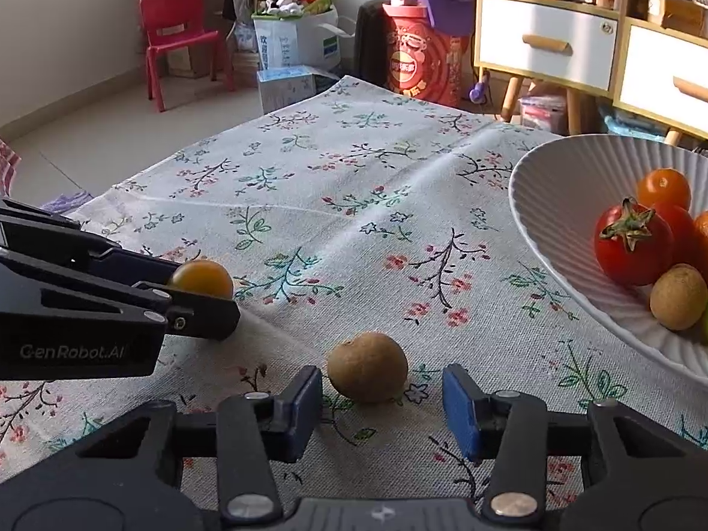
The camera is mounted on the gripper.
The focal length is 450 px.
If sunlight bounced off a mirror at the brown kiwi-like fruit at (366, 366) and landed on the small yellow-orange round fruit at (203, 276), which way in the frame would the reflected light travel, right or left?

left

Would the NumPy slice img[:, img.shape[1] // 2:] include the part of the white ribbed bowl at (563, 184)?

yes

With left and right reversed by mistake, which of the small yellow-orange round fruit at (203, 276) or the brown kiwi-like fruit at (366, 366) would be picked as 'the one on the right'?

the small yellow-orange round fruit

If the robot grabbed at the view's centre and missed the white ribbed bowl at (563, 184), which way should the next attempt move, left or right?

right

